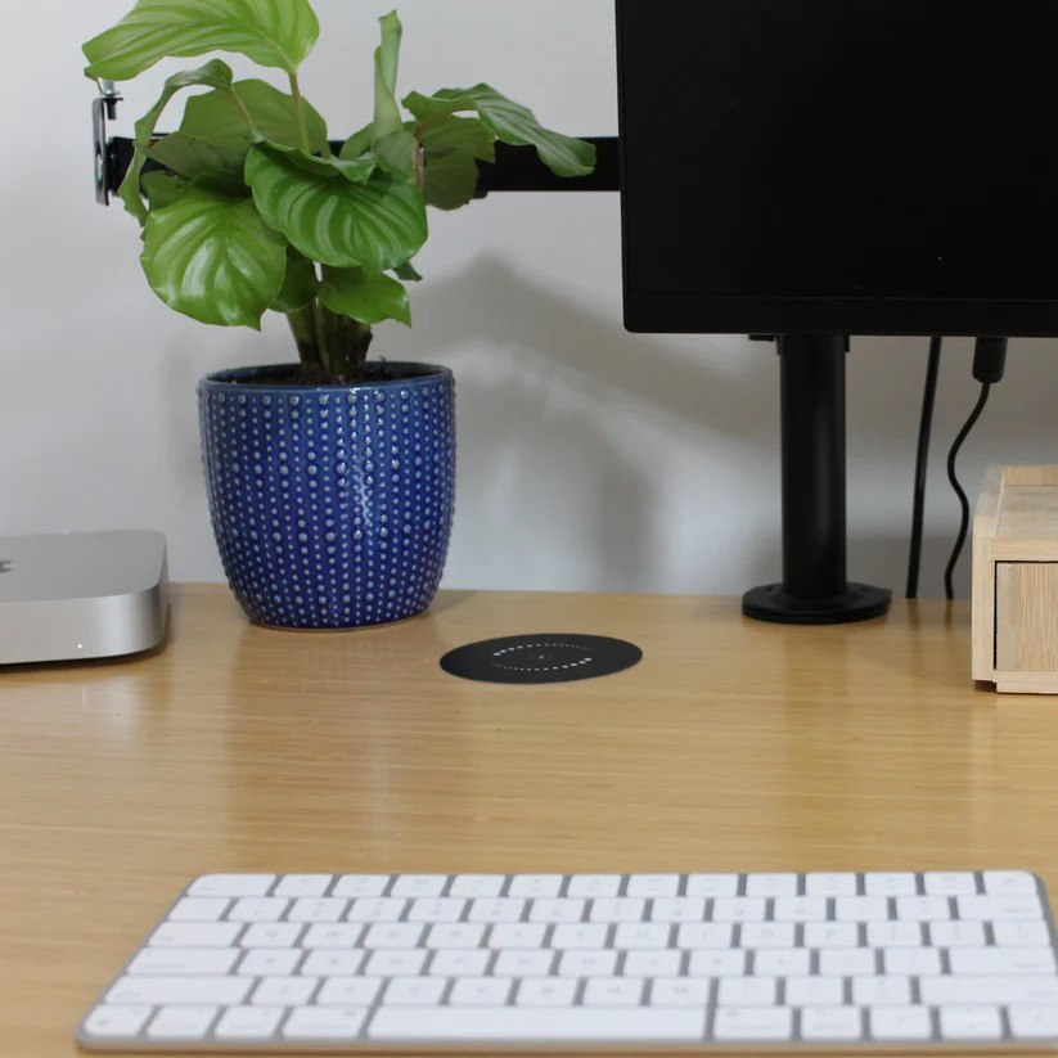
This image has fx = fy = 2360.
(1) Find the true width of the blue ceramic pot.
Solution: The real-world width of the blue ceramic pot is close to 12 cm.
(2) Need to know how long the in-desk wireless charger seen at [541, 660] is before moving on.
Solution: Measured end to end, the in-desk wireless charger seen at [541, 660] is approximately 9 cm.
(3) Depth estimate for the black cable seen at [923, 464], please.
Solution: The black cable seen at [923, 464] lies at roughly 120 cm from the camera.
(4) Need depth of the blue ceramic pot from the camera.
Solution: In this image, the depth of the blue ceramic pot is roughly 109 cm.
